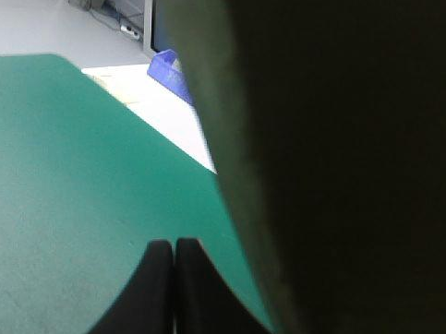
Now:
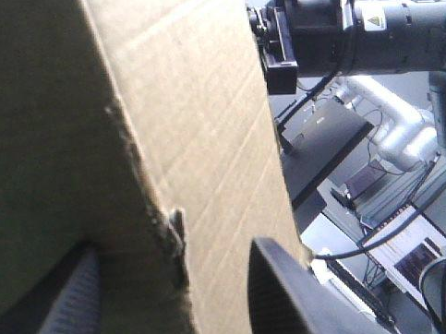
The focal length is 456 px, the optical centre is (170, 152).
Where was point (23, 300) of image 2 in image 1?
on the gripper
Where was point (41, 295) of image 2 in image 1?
on the gripper
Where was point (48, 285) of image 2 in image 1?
on the gripper
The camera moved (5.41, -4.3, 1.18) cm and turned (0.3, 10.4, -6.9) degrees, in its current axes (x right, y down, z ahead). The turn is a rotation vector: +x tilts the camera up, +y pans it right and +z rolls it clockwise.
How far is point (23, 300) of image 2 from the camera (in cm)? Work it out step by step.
In image 1: it moves with the camera, so can't triangulate
Depth by eye ≈ 8.6 cm
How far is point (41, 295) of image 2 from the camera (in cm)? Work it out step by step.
In image 1: it moves with the camera, so can't triangulate
Depth by eye ≈ 8.8 cm
